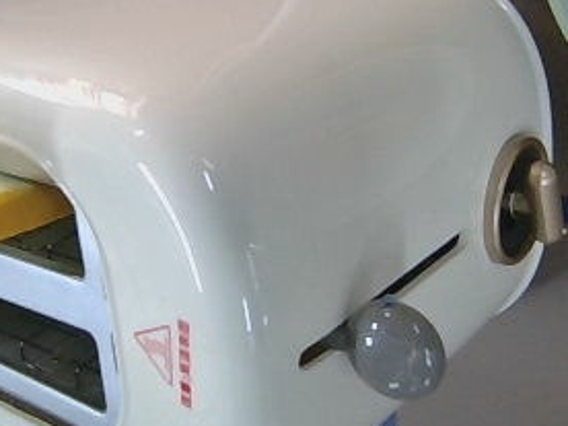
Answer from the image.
> depth of the spot at (159,383)
A rough figure will do. Say it as you would aloud.
Twenty-three centimetres
> Estimate how far from the lens the spot at (68,270) is. A rough figure will do. Say it as you would aloud.
Twenty-five centimetres
> How far does the spot at (497,352) lie from the point of view of this shot? A rough figure will do. Say it as you would aloud.
Thirty-seven centimetres
> How far away does the spot at (404,330) sit from the point where this was shot? A rough figure will do. Say it as you would aloud.
Twenty-two centimetres
